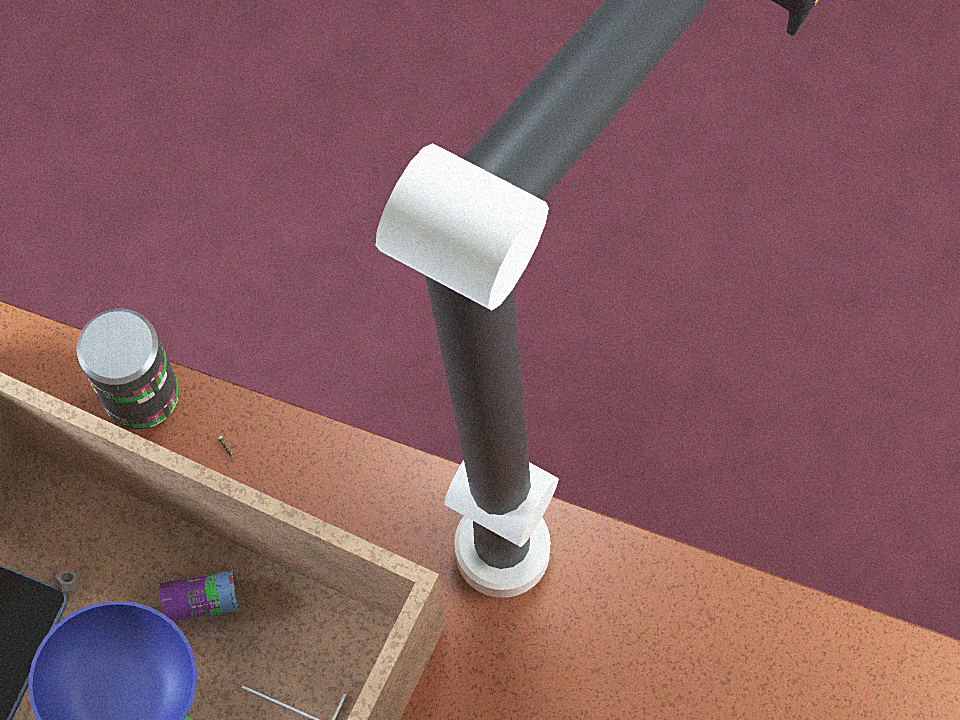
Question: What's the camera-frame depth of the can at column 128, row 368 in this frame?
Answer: About 1.69 m

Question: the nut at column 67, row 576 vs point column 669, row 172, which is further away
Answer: Point column 669, row 172

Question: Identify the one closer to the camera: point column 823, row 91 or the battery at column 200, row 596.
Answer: The battery at column 200, row 596

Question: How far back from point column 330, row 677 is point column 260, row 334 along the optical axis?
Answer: About 0.87 m

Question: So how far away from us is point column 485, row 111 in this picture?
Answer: About 2.69 m

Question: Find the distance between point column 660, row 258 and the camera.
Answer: About 2.61 m

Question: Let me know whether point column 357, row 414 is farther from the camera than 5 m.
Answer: No

